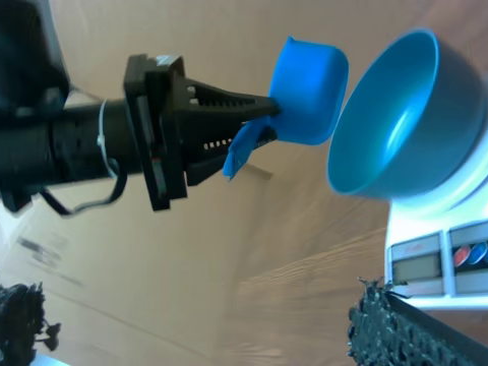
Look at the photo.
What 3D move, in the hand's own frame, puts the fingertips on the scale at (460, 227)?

right by 20.9 cm, down by 7.3 cm, forward by 15.7 cm

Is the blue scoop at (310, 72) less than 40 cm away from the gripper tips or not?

yes

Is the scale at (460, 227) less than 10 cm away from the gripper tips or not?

no

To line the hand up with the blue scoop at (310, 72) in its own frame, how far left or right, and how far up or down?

right by 8.0 cm, up by 4.3 cm

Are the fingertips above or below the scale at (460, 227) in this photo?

below

